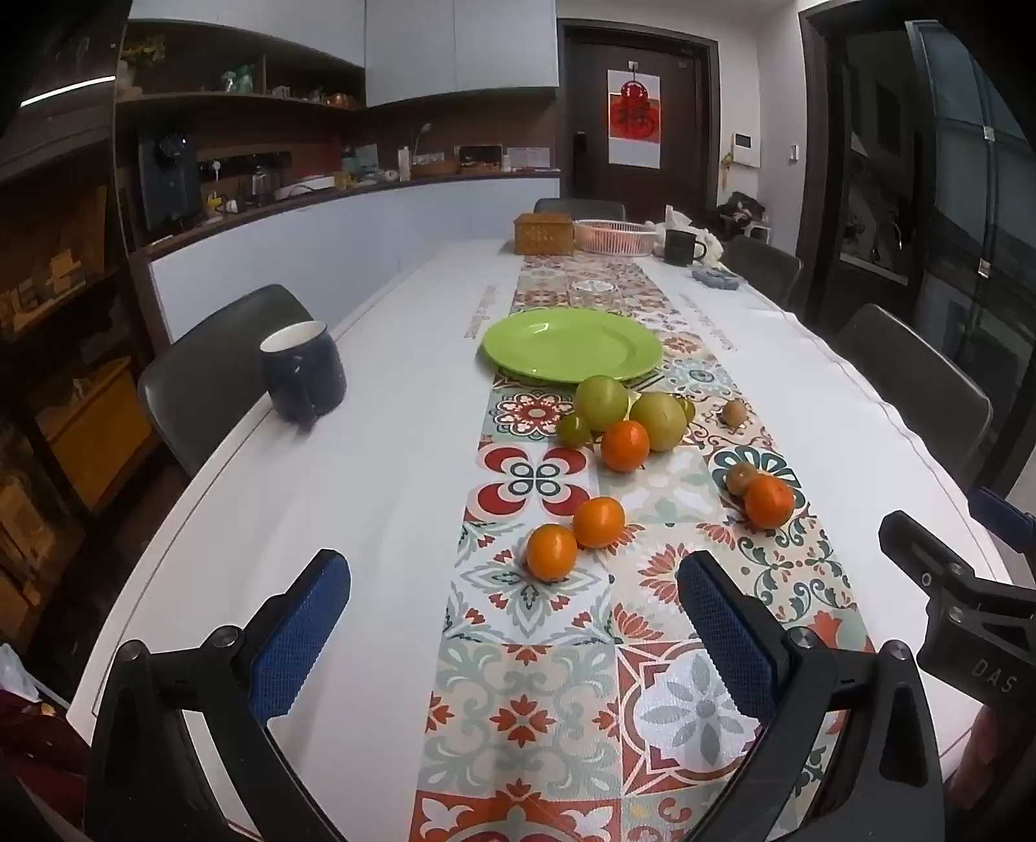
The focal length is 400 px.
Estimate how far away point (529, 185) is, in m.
1.75
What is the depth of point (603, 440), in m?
0.30
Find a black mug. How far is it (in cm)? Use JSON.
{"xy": [304, 372], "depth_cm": 34.7}
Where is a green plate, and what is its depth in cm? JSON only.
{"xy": [548, 343], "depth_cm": 50.1}
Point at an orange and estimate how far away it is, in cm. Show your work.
Position in the image: (599, 521)
Opposite edges: (572, 522), (624, 522)
Span in pixels = 624 - 572 = 52 px
Actual span ~ 3.4 cm
Depth = focal length * actual span / span in pixels = 400 * 3.4 / 52 = 26.2 cm
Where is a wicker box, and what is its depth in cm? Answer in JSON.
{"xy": [537, 232], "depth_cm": 94.6}
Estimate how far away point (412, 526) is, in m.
0.28
